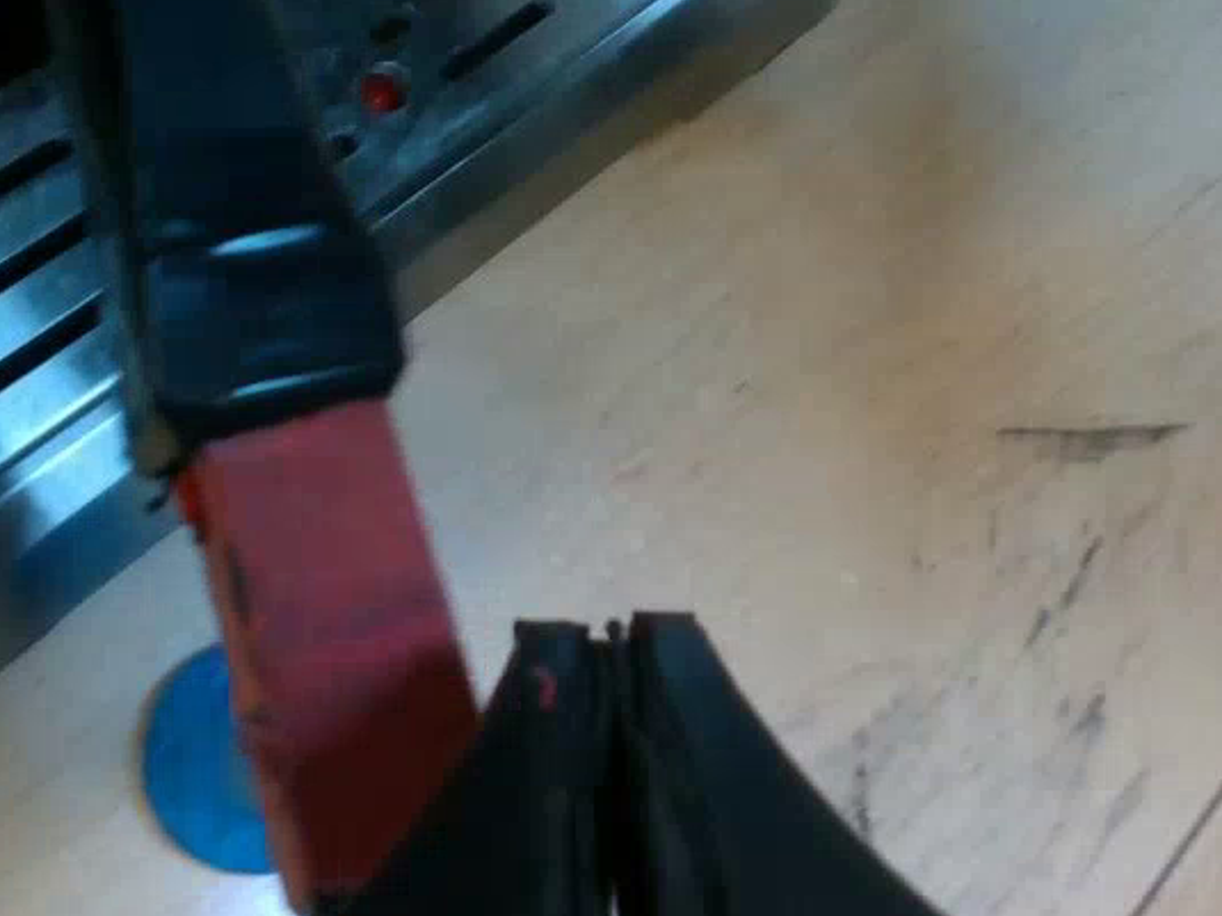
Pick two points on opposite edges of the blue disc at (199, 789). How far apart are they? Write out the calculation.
True size ≈ 4.4 cm
Opposite edges: (171, 669), (218, 870)
Apparent size = √((218 − 171)² + (870 − 669)²) = 206 px
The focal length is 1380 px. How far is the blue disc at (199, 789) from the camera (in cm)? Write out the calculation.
Depth = focal length × true size ÷ apparent size = 1380 × 4.4 ÷ 206 = 29.5 cm
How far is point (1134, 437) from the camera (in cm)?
42.0
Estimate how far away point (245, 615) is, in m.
0.14
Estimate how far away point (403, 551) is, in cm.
14.8
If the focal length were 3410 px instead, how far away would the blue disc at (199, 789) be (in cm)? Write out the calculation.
Depth = focal length × true size ÷ apparent size = 3410 × 4.4 ÷ 206 = 72.8 cm
